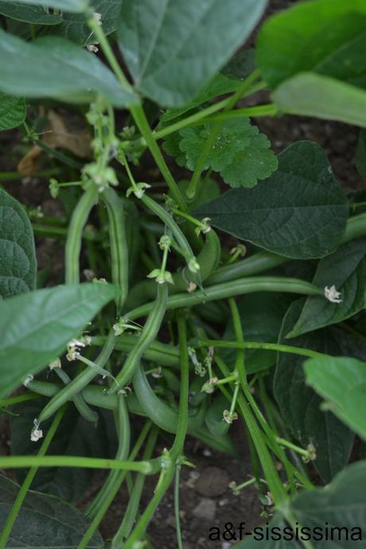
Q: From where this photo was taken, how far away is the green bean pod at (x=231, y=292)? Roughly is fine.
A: 58cm
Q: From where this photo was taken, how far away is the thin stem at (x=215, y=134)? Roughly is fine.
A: 53cm
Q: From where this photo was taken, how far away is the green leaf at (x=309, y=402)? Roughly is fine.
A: 61cm
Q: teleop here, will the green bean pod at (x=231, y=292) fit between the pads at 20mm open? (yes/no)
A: yes
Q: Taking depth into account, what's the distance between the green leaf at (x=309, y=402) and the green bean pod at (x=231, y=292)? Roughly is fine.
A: 8cm
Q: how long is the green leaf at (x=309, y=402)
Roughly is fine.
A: 10cm
